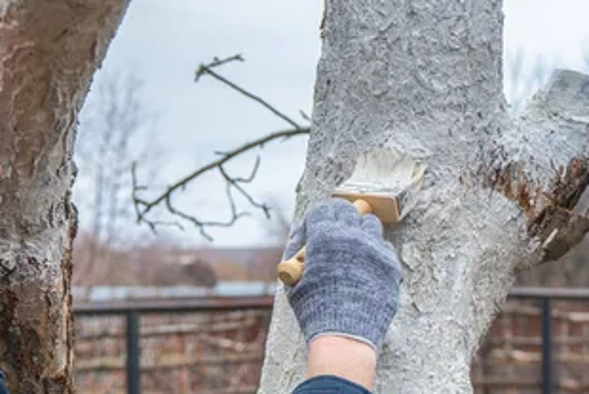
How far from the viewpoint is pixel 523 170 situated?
1.76m

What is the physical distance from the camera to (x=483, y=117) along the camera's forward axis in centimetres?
173

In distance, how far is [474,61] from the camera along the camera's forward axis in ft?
5.68

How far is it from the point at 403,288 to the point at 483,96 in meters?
0.31

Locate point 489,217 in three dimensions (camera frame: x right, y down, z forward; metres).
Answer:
(0.27, 0.03, 1.72)

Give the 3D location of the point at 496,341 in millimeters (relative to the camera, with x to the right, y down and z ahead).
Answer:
(1228, 878, 7460)

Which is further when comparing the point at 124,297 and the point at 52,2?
the point at 124,297

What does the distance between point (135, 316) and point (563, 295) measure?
2797mm

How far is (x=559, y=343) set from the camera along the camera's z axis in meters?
7.95

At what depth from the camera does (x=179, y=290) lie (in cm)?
925

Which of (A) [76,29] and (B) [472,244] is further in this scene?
(B) [472,244]

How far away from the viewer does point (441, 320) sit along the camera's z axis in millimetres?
1634

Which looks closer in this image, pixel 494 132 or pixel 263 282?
pixel 494 132

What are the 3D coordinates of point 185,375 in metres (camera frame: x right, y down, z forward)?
(-0.60, 0.98, 6.66)

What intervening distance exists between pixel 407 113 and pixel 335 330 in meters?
0.44

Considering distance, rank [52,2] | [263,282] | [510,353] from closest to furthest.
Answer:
1. [52,2]
2. [510,353]
3. [263,282]

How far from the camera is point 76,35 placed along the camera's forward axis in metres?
1.31

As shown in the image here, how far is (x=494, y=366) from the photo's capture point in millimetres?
7519

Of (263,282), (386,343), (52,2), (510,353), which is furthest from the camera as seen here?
(263,282)

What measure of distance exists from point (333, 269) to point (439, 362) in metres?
0.29

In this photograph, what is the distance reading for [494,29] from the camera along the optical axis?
176cm

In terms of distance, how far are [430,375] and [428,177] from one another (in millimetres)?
266

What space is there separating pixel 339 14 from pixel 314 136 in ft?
0.58
